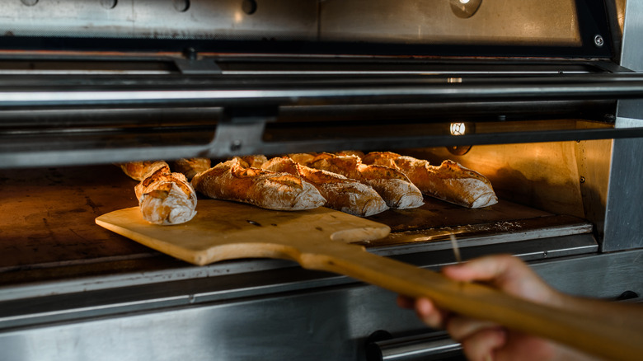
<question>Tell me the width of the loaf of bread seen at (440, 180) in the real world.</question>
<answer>approx. 0.07 m</answer>
